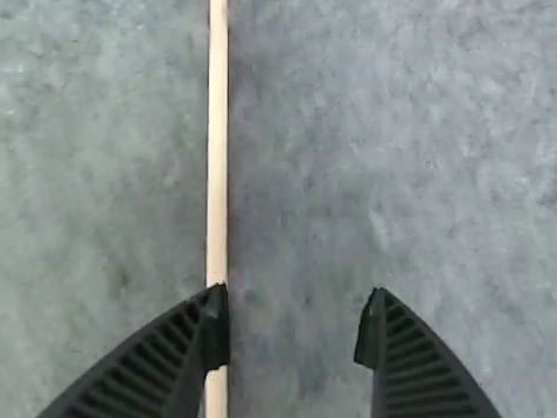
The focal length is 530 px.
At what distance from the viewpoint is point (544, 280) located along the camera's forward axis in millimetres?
141

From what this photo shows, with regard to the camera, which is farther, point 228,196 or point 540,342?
point 228,196

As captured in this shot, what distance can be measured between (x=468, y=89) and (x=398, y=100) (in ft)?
0.065

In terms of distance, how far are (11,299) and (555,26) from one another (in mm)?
181

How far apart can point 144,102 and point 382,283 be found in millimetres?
93

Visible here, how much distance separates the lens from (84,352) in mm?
155

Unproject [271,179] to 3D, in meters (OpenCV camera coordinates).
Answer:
(-0.002, -0.009, 0.158)

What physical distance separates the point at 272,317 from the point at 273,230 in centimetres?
2.5

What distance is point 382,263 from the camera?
14.8cm

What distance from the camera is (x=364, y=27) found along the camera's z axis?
0.163 meters

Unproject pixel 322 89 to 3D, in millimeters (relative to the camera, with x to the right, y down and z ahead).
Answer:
(13, -36, 161)

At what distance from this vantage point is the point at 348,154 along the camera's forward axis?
15.6 centimetres

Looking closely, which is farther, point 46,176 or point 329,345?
point 46,176

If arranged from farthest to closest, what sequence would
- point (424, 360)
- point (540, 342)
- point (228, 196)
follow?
point (228, 196) > point (540, 342) > point (424, 360)

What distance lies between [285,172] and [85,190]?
0.208 feet

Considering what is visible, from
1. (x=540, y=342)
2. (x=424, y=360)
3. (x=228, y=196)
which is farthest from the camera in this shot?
(x=228, y=196)

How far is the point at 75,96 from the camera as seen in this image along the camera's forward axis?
0.565ft

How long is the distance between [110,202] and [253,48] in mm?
66

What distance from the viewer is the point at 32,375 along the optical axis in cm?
15.6

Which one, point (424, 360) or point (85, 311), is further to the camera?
point (85, 311)

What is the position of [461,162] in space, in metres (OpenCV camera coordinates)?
(0.052, -0.013, 0.151)

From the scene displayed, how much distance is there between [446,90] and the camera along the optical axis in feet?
0.509

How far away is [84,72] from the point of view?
173 mm
